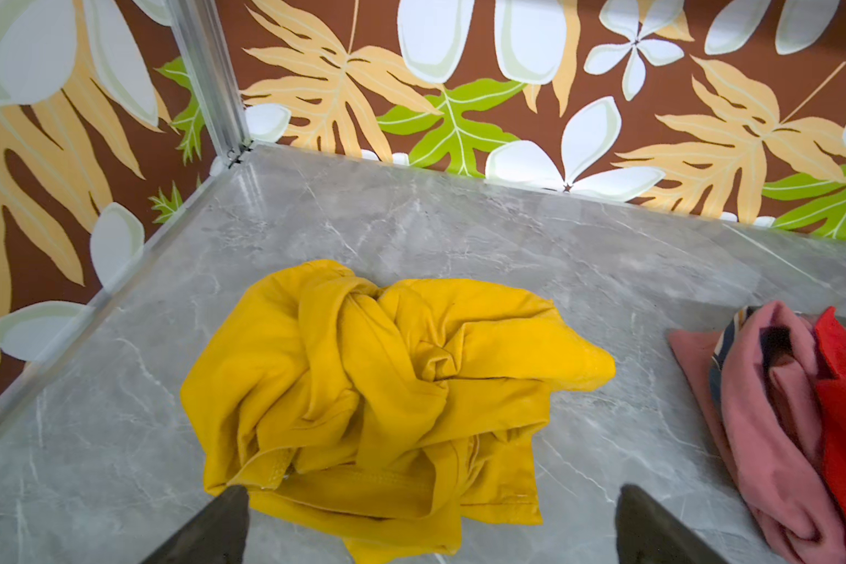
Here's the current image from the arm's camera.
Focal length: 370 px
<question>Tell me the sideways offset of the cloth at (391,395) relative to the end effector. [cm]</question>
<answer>Left 1.9 cm</answer>
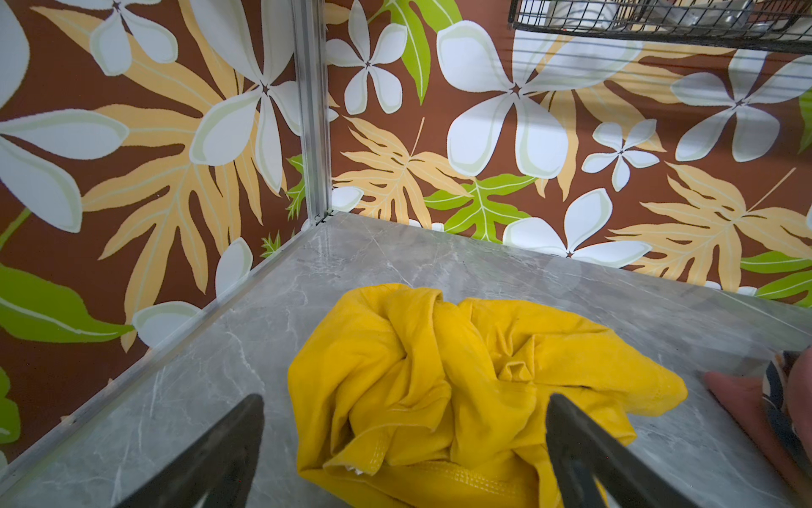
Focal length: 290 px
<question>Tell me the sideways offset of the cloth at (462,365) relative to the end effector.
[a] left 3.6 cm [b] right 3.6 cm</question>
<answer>[b]</answer>
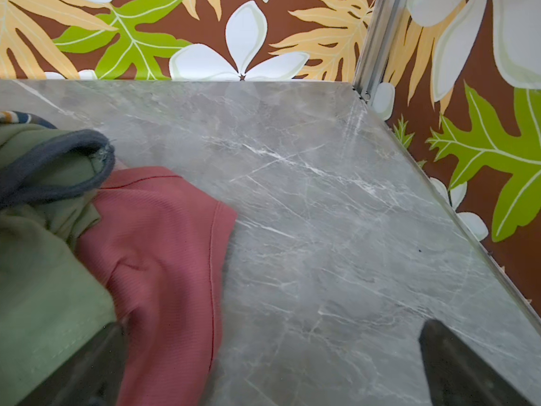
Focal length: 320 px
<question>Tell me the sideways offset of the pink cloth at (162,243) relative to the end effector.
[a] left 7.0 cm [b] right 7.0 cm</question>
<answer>[a]</answer>
